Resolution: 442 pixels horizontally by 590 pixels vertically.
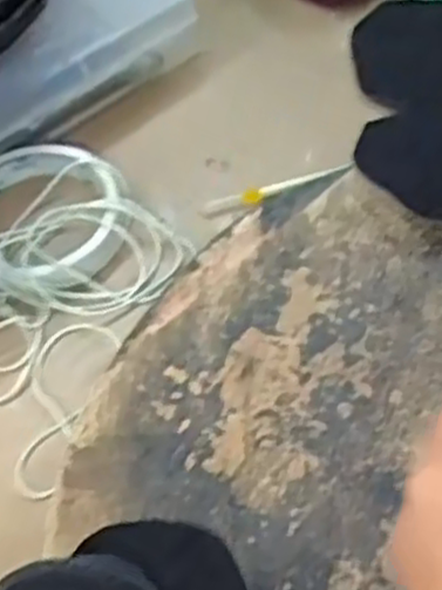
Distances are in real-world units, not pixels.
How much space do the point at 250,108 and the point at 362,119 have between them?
65mm

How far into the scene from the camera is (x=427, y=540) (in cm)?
24.5

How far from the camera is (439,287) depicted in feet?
1.33

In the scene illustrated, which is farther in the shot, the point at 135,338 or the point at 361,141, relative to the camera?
the point at 361,141

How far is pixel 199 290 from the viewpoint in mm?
421

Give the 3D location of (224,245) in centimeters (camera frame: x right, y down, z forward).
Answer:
(0.2, -2.5, 43.5)

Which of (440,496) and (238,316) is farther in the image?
(238,316)

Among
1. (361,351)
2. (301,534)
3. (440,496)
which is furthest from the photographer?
(361,351)

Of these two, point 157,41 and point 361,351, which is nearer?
point 361,351

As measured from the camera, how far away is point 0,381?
419 mm

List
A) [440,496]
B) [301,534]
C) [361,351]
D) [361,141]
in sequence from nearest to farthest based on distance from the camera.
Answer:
[440,496], [301,534], [361,351], [361,141]

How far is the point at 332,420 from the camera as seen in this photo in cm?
37.5

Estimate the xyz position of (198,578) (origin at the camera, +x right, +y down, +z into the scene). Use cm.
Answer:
(-0.8, 10.1, 29.4)

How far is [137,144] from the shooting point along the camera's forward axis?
49.9 cm

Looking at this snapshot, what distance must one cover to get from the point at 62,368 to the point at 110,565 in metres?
0.15

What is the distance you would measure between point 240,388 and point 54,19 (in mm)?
242

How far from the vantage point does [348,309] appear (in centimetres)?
40.7

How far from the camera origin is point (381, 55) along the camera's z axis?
51.8 centimetres

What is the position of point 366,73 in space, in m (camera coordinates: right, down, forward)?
(0.088, -0.134, 0.510)

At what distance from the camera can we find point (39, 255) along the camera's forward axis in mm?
440

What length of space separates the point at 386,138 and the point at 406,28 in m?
0.11

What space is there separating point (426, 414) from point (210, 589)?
13.4 cm

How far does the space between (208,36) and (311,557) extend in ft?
1.06
